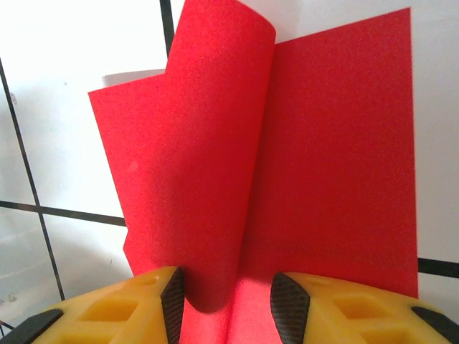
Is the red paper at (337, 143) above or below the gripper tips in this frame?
Above
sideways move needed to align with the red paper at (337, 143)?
Right by 2.3 centimeters
